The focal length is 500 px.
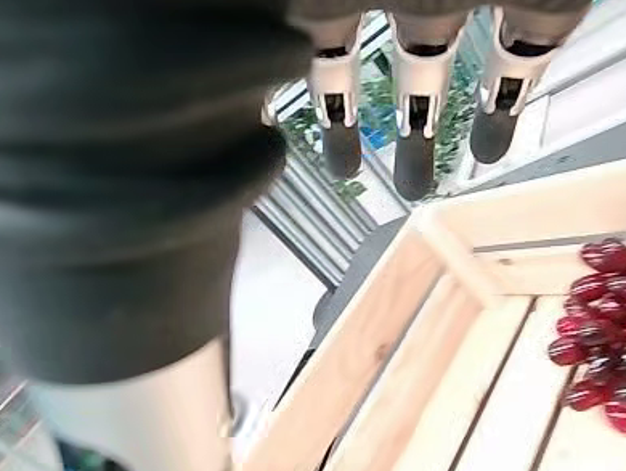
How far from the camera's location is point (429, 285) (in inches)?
16.51

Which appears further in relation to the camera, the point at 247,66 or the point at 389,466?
the point at 389,466

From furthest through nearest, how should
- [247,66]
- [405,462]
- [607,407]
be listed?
[405,462] > [607,407] > [247,66]

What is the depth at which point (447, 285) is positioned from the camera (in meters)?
0.415

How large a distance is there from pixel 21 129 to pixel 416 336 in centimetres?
36.9

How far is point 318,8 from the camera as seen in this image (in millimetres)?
72

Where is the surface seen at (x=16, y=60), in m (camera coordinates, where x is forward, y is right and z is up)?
(0.046, -0.025, 0.015)

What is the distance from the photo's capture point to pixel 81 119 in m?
0.049

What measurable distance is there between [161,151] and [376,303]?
1.154 ft

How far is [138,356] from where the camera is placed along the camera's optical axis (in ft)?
0.209

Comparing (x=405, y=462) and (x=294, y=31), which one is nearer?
(x=294, y=31)

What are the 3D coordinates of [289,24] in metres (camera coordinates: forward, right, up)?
(0.059, -0.002, 0.023)

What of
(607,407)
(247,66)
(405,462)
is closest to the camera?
(247,66)

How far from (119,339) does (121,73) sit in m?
0.031

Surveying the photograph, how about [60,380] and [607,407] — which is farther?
[607,407]

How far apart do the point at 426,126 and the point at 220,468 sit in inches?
4.99

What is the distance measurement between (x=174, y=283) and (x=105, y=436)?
0.026m

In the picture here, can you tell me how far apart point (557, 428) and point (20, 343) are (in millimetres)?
300

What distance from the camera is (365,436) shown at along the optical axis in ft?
1.186

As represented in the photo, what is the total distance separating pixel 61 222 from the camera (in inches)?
2.05

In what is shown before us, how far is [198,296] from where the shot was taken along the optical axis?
6.4 cm

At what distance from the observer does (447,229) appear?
0.419m

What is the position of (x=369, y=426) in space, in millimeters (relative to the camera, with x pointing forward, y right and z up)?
(365, 42, -143)
